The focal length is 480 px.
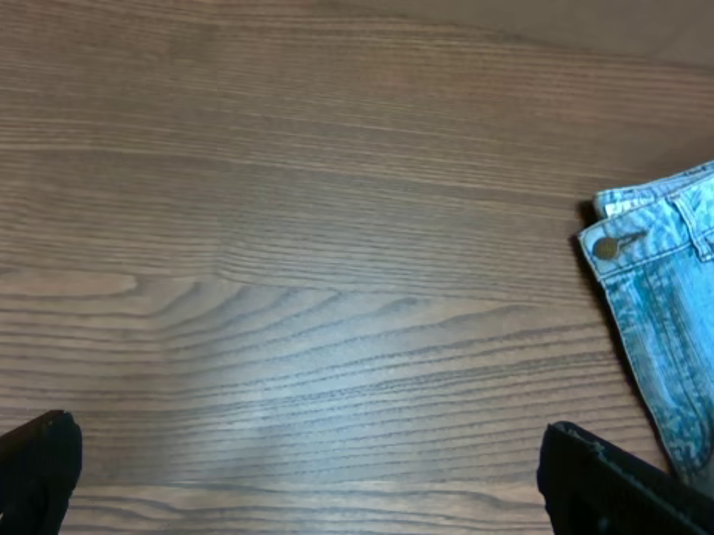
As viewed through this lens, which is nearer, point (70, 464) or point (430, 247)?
point (70, 464)

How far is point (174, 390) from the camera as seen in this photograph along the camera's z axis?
28.2cm

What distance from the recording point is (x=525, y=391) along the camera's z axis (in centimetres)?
34.5

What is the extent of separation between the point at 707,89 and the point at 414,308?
395 mm

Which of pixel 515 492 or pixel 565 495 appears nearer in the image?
pixel 565 495

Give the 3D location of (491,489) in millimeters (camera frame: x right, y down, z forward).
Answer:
(85, 143, 316)

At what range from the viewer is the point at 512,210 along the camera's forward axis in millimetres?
392

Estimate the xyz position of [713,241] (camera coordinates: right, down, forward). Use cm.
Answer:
(26.3, -1.9, 38.1)

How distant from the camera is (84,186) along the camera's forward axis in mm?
305

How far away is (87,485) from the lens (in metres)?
0.254

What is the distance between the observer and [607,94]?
1.515 ft

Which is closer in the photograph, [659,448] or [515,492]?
[515,492]

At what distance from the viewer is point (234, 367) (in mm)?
295

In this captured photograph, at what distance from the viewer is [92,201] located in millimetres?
304

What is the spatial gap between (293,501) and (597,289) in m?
0.275

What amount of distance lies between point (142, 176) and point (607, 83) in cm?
41.9

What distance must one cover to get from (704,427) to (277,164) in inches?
13.96

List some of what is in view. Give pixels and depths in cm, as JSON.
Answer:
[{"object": "button", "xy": [606, 248], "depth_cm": 38.2}]
